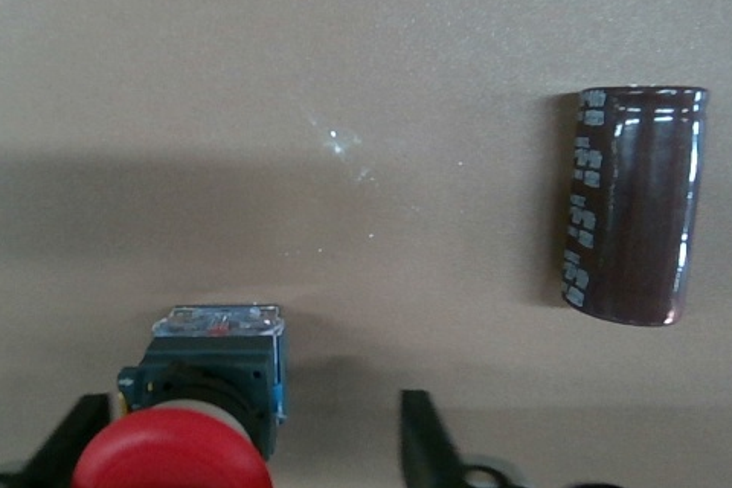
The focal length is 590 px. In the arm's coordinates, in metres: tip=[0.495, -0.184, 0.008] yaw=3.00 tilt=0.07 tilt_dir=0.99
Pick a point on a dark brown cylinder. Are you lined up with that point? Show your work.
Dark brown cylinder: pixel (632, 203)
Going straight down, the gripper lands at: (257, 414)
Offset right in the picture ~ 0.098 m
Offset up in the picture ~ 0.058 m
Picture right, in the arm's axes = (cos(yaw), sin(yaw)) = (cos(3.00), sin(3.00)) = (-0.990, 0.141)
Picture up, in the arm's axes = (-sin(yaw), cos(yaw)) = (-0.141, -0.990)
Move = offset right * picture right + offset up * picture up = 0.098 * (-0.990, 0.141) + 0.058 * (-0.141, -0.990) = (-0.105, -0.044) m
New position = tip + move = (0.495, -0.184) + (-0.105, -0.044) = (0.390, -0.228) m
Distance to move = sqrt((-0.105)**2 + (-0.044)**2) = 0.114 m
Lined up (within 0.02 m)? 0.114 >= 0.02, so no
